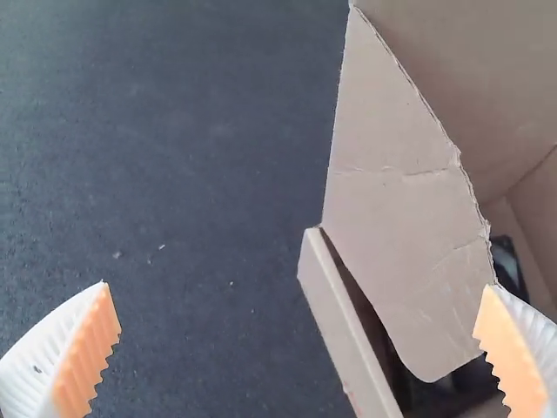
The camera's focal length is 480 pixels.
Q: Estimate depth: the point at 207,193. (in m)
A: ~0.320m
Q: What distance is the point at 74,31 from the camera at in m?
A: ~0.378m
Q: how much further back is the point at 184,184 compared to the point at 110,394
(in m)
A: ~0.059m
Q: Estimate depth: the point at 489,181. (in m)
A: ~0.301m
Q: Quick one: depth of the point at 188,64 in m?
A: ~0.364m
